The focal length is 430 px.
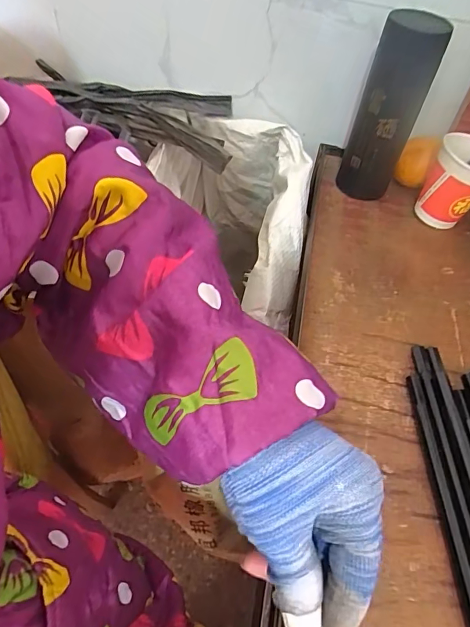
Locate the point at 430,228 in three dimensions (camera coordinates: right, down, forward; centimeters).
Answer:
(23.6, -10.2, 52.0)

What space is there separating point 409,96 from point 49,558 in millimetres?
530

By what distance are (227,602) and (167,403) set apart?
765 mm

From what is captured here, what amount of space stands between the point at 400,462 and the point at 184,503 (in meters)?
0.431

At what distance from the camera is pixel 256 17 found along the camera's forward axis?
533 millimetres

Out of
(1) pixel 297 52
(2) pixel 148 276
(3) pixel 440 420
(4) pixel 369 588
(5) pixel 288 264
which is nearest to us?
(4) pixel 369 588

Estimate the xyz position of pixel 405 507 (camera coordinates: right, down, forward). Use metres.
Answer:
(0.124, 0.140, 0.309)

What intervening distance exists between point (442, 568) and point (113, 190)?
0.319 meters

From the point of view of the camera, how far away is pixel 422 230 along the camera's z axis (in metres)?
0.517

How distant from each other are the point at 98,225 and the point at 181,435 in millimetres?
125

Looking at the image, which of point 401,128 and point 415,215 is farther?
point 415,215

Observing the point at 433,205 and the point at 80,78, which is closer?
the point at 433,205

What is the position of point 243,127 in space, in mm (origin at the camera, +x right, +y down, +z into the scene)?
(11, -232, 543)

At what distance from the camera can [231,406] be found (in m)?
0.198

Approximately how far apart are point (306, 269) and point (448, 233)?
0.635ft

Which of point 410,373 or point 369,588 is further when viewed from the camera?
point 410,373

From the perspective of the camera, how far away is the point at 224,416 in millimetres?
197

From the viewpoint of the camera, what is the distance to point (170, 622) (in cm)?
36.5

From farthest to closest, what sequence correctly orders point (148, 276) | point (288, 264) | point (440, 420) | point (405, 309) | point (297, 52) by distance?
point (297, 52)
point (288, 264)
point (405, 309)
point (440, 420)
point (148, 276)

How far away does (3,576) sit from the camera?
0.292 meters

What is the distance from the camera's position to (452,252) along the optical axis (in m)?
0.494

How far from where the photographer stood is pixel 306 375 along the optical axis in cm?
21.6

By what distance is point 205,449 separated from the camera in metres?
0.198
